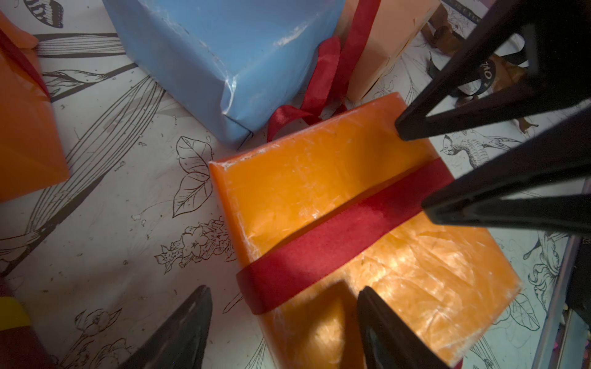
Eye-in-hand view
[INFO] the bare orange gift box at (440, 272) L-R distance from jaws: 8.1 centimetres to the right
